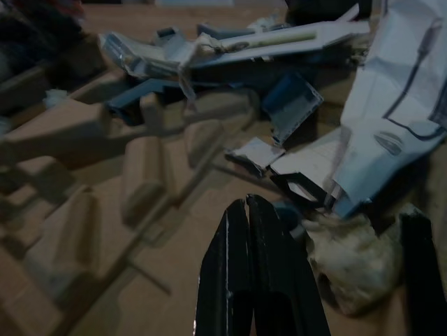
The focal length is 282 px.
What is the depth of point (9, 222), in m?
0.221
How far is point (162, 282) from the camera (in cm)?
16.7
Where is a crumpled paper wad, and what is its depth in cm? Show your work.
Location: (342, 259)
Edges: (352, 218), (352, 315)
Size in pixels = 315 − 218 = 97 px
True size ≈ 4.5 cm
Distance = focal length × true size ÷ size in pixels = 282 × 4.5 ÷ 97 = 13.1 cm
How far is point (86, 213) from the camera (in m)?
0.196
